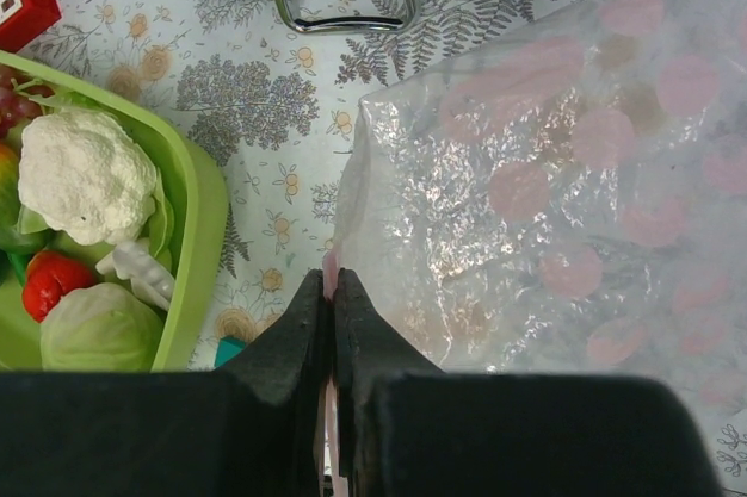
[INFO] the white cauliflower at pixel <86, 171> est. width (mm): 98
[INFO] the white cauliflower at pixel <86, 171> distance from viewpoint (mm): 370
